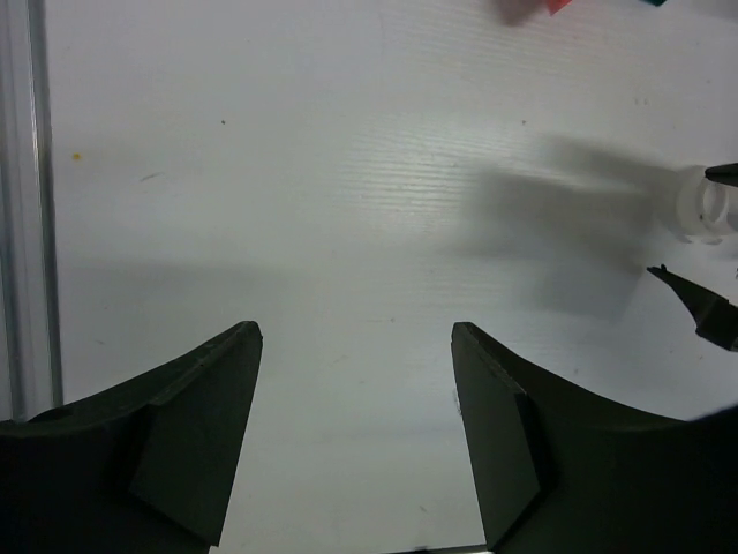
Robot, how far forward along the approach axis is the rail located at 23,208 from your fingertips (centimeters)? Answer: 11.0
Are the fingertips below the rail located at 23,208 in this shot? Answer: Yep
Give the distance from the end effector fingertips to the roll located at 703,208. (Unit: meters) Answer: 0.322
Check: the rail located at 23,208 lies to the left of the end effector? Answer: Yep
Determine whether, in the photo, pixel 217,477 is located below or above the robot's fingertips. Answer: Below
